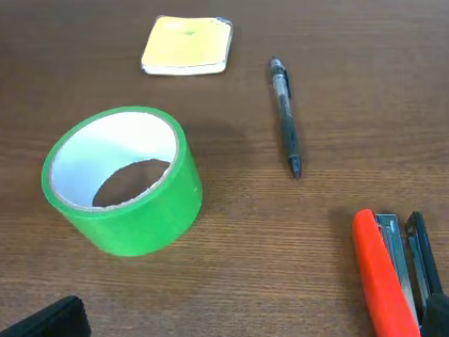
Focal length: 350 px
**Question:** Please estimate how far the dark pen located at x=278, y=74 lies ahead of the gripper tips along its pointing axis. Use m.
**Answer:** Around 0.257 metres to go.

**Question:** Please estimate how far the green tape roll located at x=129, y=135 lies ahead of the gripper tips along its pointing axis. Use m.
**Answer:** Around 0.168 metres to go.

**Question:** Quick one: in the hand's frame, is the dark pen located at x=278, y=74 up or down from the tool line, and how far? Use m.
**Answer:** The up/down offset of the dark pen located at x=278, y=74 from the tool axis, in gripper coordinates, is 0.030 metres up.

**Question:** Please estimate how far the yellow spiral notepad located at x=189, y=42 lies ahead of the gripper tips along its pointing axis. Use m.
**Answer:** Around 0.308 metres to go.

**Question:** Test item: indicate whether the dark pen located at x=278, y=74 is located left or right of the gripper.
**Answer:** I'm going with right.

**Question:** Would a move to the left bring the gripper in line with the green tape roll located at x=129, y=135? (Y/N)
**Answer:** Y

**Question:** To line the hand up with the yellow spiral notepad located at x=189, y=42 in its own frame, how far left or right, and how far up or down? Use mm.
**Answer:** The gripper should go 71 millimetres left and 55 millimetres up.

